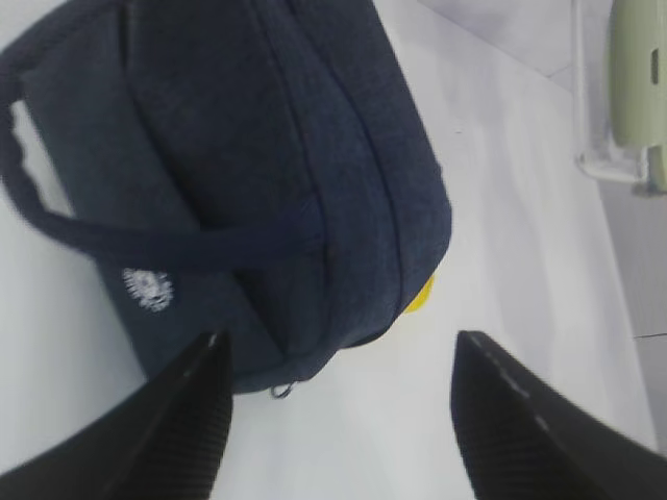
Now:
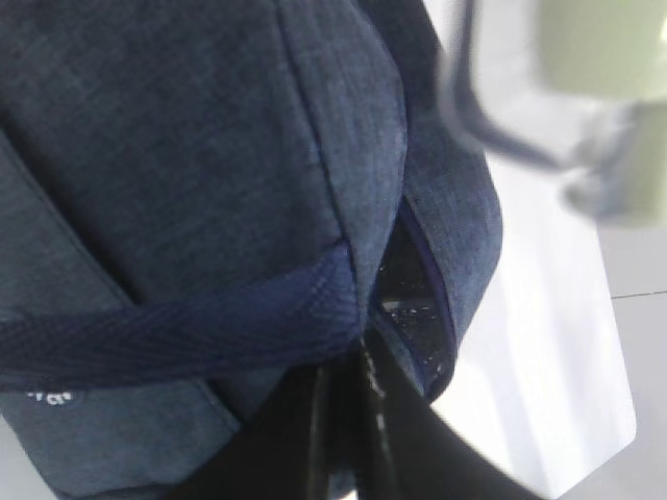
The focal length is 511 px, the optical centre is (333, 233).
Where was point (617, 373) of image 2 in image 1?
[633, 395]
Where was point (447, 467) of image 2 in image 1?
on the gripper
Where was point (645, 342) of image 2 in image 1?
out of view
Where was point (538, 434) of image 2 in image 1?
hidden
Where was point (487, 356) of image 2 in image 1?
hidden
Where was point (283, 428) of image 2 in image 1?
on the gripper
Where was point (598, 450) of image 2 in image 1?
hidden
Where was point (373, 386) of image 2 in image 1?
on the gripper
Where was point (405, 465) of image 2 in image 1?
on the gripper
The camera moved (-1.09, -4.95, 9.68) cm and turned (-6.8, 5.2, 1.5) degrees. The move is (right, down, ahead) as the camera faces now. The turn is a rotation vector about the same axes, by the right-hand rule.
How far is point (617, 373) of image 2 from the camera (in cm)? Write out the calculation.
Match in image 1: (633, 395)
Lens distortion: small
Corrected for the turn = (633, 395) rotated by (6.8, -5.2, -1.5) degrees = (569, 318)
Parallax in y = 318 - 373 = -55 px
Pixels from centre = 318 - 233 = 85 px
Depth = (focal length * move down - pixels from centre * move ahead) / parallax = (511 * (-4.95) - 85 * 9.68) / (-55) = (-2529.45 - 822.8) / (-55) = -3352.25 / (-55) = 61.0 cm
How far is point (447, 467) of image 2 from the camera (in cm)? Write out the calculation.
Match in image 1: it moves with the camera, so can't triangulate
Depth by eye: about 7.2 cm
